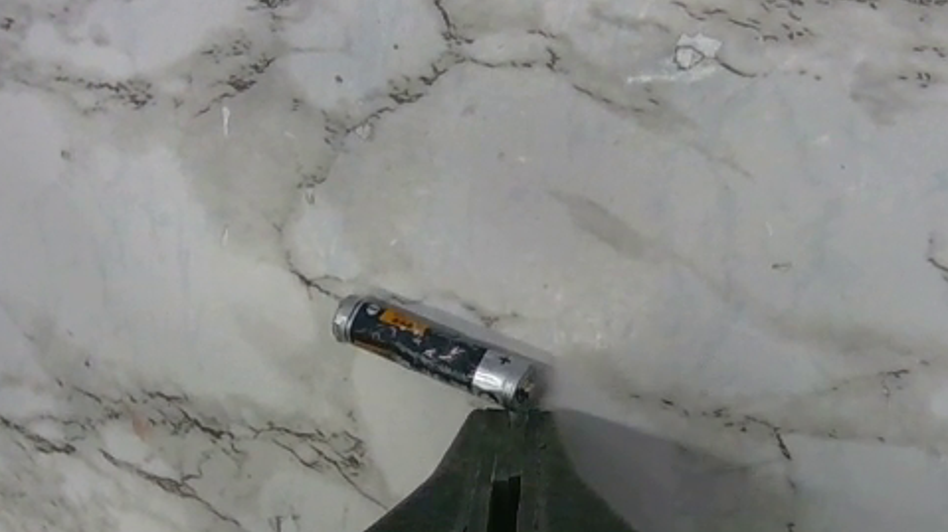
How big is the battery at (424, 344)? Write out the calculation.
Actual span ≈ 4.6 cm
Opposite edges: (337, 309), (540, 392)
Apparent span = √((540 − 337)² + (392 − 309)²) = 219 px
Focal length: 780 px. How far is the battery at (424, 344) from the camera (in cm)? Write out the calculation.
Distance from the camera = focal length × actual span ÷ apparent span = 780 × 4.6 ÷ 219 = 16.4 cm
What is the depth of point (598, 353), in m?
0.14
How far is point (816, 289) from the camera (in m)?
0.13
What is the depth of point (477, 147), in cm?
14.6
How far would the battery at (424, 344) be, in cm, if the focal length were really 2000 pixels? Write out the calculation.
Distance from the camera = focal length × actual span ÷ apparent span = 2000 × 4.6 ÷ 219 = 42.0 cm
